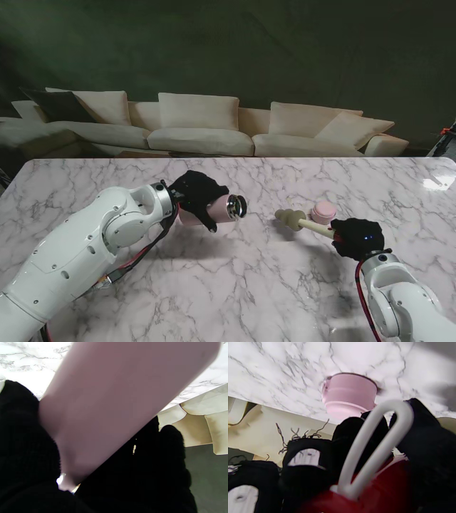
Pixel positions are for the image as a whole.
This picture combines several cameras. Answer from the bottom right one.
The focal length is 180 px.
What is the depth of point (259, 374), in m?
0.287
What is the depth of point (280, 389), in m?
0.334
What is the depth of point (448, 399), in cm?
22.4
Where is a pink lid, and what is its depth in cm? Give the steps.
Pixel: (349, 394)
Edge pixels: (322, 402), (377, 386)
Size in pixels = √((377 − 322)² + (402 − 386)²) = 57 px
Real size ≈ 7.2 cm
Distance from the camera = focal length × real size / size in pixels = 180 × 7.2 / 57 = 22.7 cm
